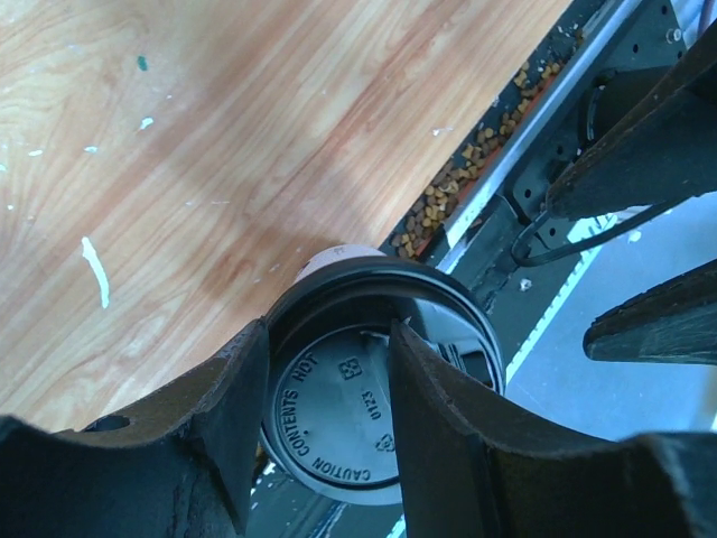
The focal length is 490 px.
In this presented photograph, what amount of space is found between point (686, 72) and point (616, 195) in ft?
0.122

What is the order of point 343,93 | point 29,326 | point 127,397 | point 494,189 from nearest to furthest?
point 29,326
point 127,397
point 343,93
point 494,189

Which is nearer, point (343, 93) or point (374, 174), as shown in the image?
point (343, 93)

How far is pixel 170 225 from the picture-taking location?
227 mm

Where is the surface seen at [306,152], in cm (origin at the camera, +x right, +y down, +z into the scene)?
(-2.8, -6.1, 25.5)

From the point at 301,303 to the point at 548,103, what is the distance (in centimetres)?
27.1

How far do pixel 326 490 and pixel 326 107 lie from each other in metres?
0.186

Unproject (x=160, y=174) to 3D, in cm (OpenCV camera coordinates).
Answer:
(-9.2, -4.4, 22.0)

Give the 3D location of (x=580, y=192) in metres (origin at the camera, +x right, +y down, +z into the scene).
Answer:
(0.067, -0.023, 0.149)

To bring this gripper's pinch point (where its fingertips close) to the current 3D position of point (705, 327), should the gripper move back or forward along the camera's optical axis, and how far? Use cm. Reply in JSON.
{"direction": "back", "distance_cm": 4.1}

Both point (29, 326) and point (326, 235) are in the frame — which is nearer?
point (29, 326)

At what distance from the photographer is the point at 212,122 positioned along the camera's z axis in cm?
22.7

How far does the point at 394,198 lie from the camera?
28.9 cm

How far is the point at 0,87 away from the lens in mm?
183

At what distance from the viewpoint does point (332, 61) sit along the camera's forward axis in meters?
0.252

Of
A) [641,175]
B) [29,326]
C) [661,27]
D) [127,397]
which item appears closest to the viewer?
[641,175]

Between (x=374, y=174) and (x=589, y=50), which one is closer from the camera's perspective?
(x=374, y=174)

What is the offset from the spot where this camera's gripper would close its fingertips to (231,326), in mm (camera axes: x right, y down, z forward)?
(-58, 12, 104)

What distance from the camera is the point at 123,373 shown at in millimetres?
229

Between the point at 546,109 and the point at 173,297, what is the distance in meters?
0.274

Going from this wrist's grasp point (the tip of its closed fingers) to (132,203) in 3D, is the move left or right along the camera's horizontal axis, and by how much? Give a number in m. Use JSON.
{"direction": "left", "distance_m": 0.094}

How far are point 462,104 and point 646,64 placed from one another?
0.174 m

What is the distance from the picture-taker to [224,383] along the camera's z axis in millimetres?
91

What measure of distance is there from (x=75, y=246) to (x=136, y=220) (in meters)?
0.028

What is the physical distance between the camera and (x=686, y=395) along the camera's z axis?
0.519 metres

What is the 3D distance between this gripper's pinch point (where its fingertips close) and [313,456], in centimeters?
4.2

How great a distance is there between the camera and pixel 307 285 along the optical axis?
0.501 ft
